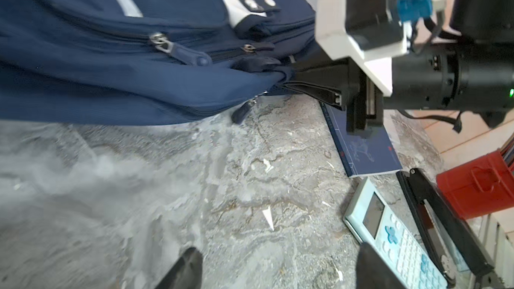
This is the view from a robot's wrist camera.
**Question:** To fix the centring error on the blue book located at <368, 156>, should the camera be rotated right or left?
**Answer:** right

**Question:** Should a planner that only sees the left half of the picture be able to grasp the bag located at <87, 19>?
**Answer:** yes

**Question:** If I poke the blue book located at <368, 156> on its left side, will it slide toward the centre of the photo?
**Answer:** no

